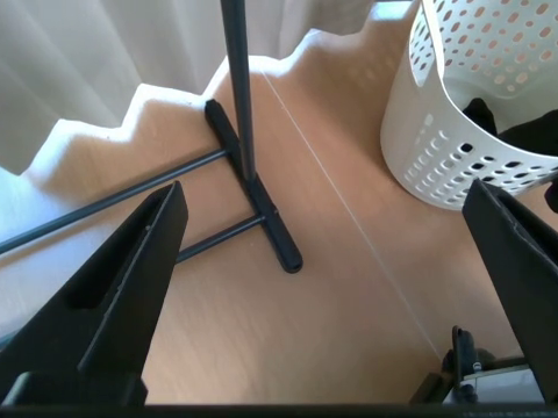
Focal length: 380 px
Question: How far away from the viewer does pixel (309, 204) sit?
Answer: 788 mm

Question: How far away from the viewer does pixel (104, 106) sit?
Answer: 731 mm

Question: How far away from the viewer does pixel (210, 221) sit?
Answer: 770 mm

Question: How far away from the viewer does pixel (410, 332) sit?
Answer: 711 mm

